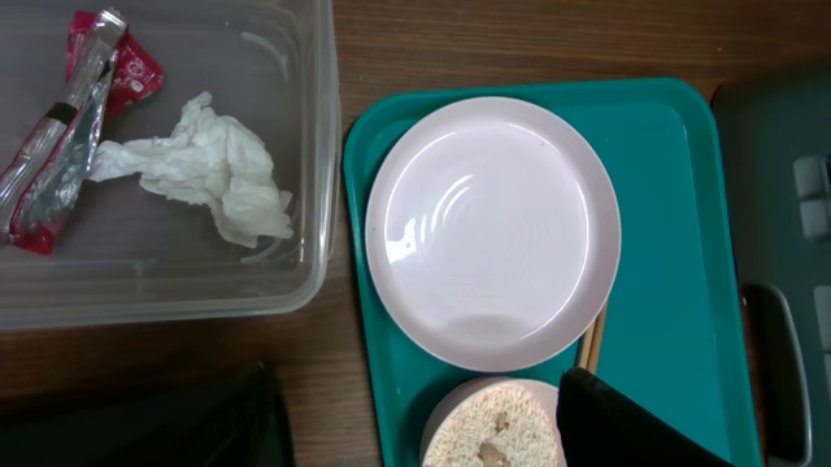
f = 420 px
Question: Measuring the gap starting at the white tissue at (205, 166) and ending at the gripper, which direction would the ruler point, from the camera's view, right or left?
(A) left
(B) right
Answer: (B) right

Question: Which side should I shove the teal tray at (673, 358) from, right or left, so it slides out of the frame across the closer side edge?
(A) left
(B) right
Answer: (A) left

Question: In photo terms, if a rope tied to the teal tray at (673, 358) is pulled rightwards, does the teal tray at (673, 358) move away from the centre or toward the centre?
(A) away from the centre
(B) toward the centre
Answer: (A) away from the centre

